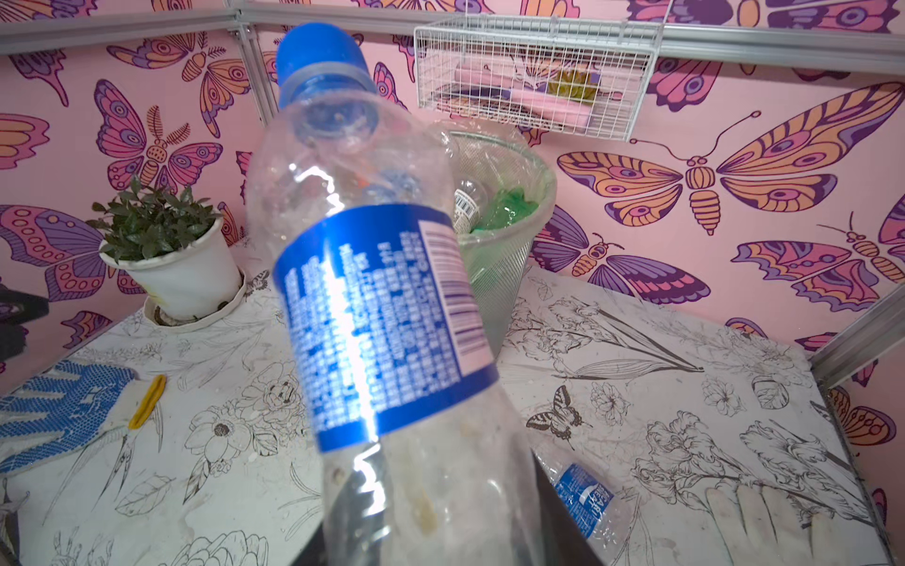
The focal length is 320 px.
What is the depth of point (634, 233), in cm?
56.8
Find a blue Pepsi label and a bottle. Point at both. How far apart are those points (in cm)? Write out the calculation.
Blue Pepsi label: at (391, 346), depth ≈ 6.1 cm
Bottle: at (375, 181), depth ≈ 7.1 cm
Difference in the image plane ≈ 3.3 cm
Depth difference = 7.1 − 6.1 = 1.0 cm
Total distance = √(difference in the image plane² + depth difference²) = √(3.3² + 1.0²) = 3.4 cm
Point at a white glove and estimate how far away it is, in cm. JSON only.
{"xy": [765, 541], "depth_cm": 35.7}
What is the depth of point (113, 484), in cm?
39.4
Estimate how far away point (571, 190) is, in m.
0.579
